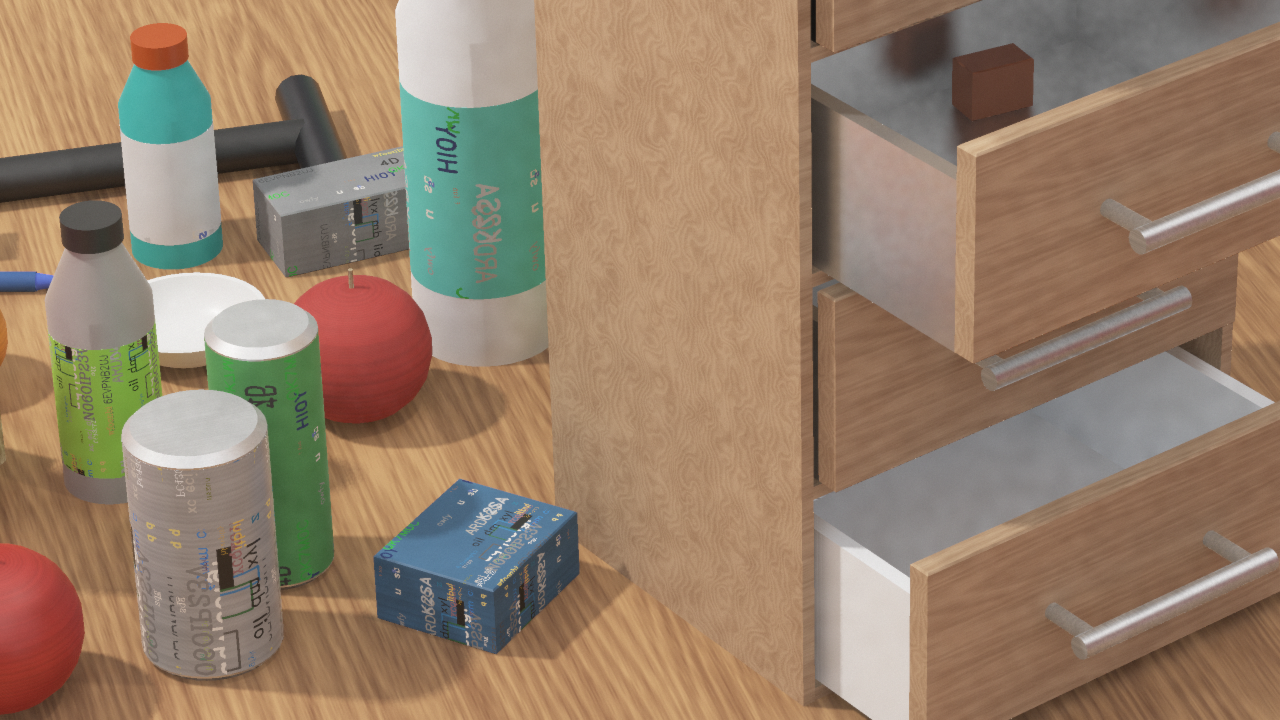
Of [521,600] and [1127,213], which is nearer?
[1127,213]

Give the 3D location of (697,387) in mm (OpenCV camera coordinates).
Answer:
(26, 12, 2002)

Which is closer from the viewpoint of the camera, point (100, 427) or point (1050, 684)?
point (1050, 684)

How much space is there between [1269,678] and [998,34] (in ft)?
1.055

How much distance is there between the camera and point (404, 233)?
2.388 metres

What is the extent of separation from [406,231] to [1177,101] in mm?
645

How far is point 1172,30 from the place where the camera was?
2.026 meters

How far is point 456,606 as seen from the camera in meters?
2.057

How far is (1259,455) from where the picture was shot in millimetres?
2022

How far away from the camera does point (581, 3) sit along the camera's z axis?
77.81 inches

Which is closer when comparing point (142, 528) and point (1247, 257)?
point (142, 528)

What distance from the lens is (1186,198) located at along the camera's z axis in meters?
1.875

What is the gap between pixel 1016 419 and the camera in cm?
220.9

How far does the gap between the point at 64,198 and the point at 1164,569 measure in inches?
28.90

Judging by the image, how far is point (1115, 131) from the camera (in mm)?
1831

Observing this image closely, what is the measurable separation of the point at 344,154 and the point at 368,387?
277 mm

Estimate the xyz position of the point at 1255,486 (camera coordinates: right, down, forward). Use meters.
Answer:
(0.282, 0.058, 2.030)
